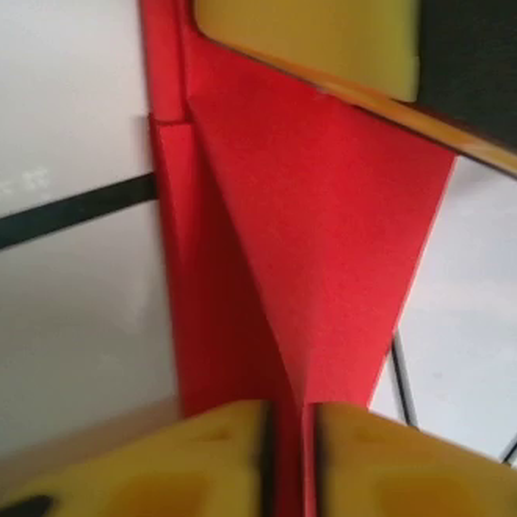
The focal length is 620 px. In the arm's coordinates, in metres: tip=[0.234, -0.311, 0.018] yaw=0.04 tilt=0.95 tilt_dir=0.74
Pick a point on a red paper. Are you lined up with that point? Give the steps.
Red paper: pixel (301, 201)
Spot straight below the gripper: (291, 429)
Error right in the image ≈ 0.008 m
Error up in the image ≈ 0.036 m
Image right, in the arm's axes = (cos(yaw), sin(yaw)) = (cos(0.04), sin(0.04)) = (0.999, 0.040)
Image up, in the arm's axes = (-sin(yaw), cos(yaw)) = (-0.040, 0.999)
Move = error right * image right + error up * image up = 0.008 * (0.999, 0.040) + 0.036 * (-0.040, 0.999) = (0.007, 0.036) m
Goal = tip + move = (0.234, -0.311) + (0.007, 0.036) = (0.241, -0.275) m
Length of the move = sqrt(0.007^2 + 0.036^2) = 0.037 m
Lined up (within 0.02 m)? 0.037 >= 0.02, so no
